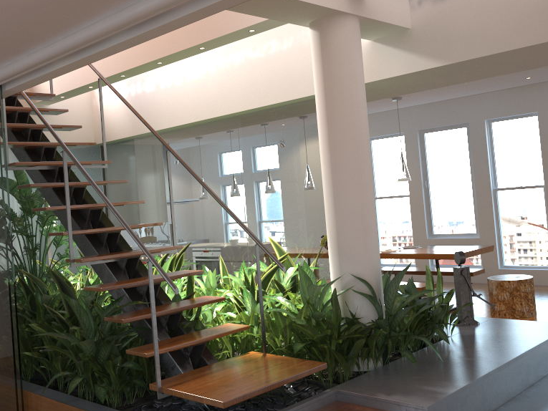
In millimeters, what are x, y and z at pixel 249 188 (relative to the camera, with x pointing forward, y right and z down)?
(5916, -228, -158)

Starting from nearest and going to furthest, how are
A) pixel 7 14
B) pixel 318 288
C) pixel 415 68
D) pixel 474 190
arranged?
1. pixel 7 14
2. pixel 318 288
3. pixel 415 68
4. pixel 474 190

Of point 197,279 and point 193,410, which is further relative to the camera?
point 197,279

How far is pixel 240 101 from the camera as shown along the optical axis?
18.8 ft

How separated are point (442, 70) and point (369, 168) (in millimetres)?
1057

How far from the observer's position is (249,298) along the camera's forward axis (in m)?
4.40

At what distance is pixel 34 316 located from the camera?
492cm

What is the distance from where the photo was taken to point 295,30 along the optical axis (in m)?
5.22

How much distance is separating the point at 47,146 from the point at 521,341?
3637mm

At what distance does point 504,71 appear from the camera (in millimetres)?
4797

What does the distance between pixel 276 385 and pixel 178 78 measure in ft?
12.8

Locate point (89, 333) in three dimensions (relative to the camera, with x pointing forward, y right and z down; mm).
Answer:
(3742, -1090, 753)

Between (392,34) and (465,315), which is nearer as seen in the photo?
(392,34)

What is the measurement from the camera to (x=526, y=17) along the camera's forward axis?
395 centimetres

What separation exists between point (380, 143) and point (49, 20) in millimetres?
8110

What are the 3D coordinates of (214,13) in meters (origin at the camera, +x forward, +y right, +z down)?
(2.71, -0.26, -0.83)

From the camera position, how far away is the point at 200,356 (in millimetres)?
3733

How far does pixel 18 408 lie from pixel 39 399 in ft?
0.79

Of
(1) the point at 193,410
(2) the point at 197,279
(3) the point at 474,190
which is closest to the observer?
(1) the point at 193,410

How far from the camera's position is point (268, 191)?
226 inches

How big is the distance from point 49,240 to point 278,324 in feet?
12.9

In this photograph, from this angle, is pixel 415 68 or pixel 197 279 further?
pixel 197 279

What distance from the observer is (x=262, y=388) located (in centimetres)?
316
